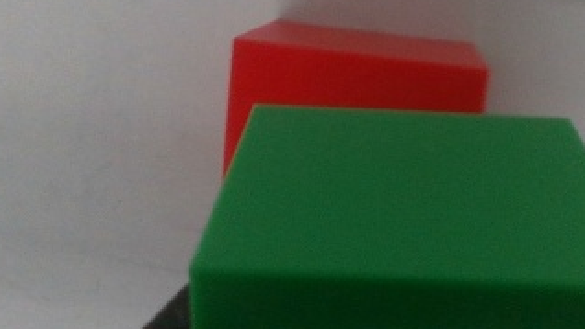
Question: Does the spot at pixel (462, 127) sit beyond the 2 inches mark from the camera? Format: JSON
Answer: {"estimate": true}

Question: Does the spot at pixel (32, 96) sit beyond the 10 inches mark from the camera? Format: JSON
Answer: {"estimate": false}

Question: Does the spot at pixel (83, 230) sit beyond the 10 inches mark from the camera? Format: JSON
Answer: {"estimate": false}

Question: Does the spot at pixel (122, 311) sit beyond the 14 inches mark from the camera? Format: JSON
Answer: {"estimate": false}

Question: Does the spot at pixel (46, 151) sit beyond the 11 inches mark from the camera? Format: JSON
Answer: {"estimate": false}

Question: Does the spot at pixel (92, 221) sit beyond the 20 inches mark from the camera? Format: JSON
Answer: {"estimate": false}

